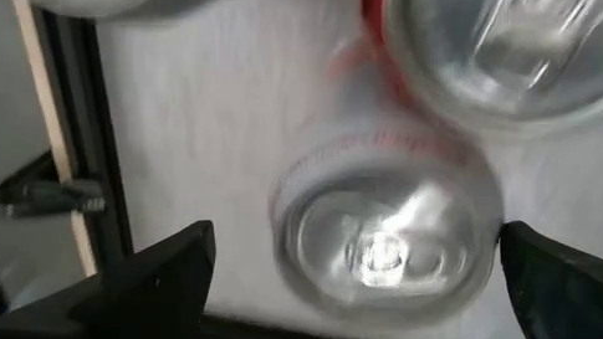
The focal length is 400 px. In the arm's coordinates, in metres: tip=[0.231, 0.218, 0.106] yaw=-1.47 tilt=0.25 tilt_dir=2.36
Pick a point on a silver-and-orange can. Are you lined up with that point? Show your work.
Silver-and-orange can: at (388, 244)
Spot straight below the gripper: (359, 242)
Error right in the image: about 0.007 m
Error up in the image: about 0.002 m
Image right, in the arm's axes = (cos(yaw), sin(yaw)) = (cos(-1.47), sin(-1.47)) = (0.101, -0.995)
Image up, in the arm's axes = (-sin(yaw), cos(yaw)) = (0.995, 0.101)
Move = error right * image right + error up * image up = 0.007 * (0.101, -0.995) + 0.002 * (0.995, 0.101) = (0.003, -0.007) m
New position = tip + move = (0.231, 0.218) + (0.003, -0.007) = (0.234, 0.211) m
Length of the move = sqrt(0.003^2 + (-0.007)^2) = 0.008 m
Lined up (within 0.02 m)? 0.008 < 0.02, so yes
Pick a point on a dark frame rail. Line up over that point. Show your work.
Dark frame rail: at (71, 132)
Spot straight below the gripper: (359, 242)
Error right in the image: about -0.180 m
Error up in the image: about -0.022 m, after correcting for the viewing angle (in raw pixels, the point is above the landing spot)
Image right, in the arm's axes = (cos(yaw), sin(yaw)) = (cos(-1.47), sin(-1.47)) = (0.101, -0.995)
Image up, in the arm's axes = (-sin(yaw), cos(yaw)) = (0.995, 0.101)
Move = error right * image right + error up * image up = -0.180 * (0.101, -0.995) + (-0.022) * (0.995, 0.101) = (-0.040, 0.177) m
New position = tip + move = (0.231, 0.218) + (-0.040, 0.177) = (0.191, 0.395) m
Length of the move = sqrt((-0.040)^2 + 0.177^2) = 0.181 m
Lined up before the move (within 0.02 m)? 0.181 >= 0.02, so no
